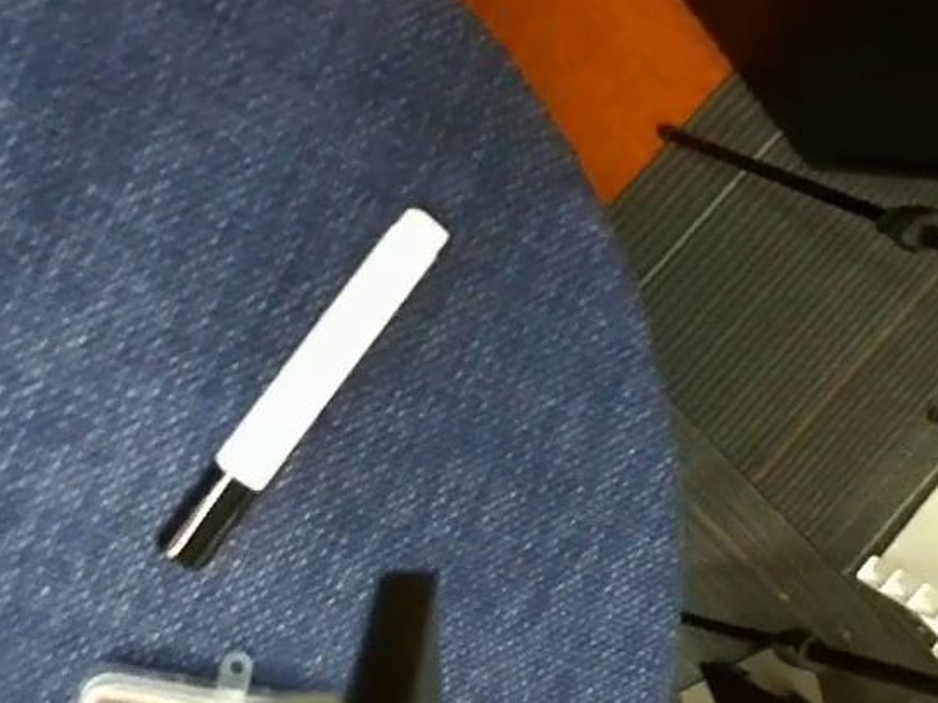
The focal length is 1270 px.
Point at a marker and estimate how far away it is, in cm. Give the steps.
Position in the image: (287, 408)
Endpoints: (173, 560), (431, 216)
Size in pixels = √((431 - 173)² + (560 - 216)²) = 430 px
Real size ≈ 14.0 cm
Distance = focal length × real size / size in pixels = 1270 × 14.0 / 430 = 41.3 cm
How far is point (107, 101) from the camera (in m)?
0.38
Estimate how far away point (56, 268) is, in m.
0.39
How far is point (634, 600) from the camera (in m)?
0.50
